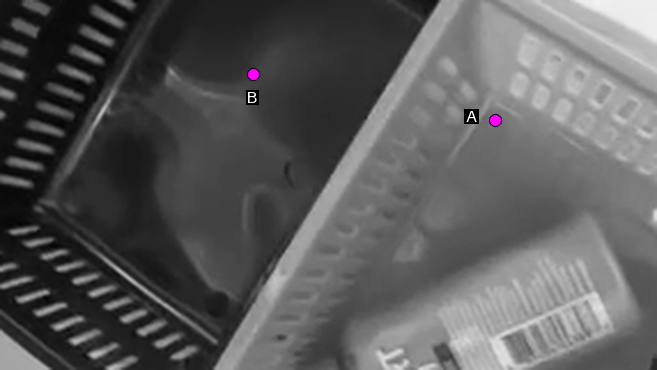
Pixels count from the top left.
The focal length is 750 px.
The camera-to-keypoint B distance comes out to 248 mm.
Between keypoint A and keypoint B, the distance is 79 mm.
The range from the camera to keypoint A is 226 mm.
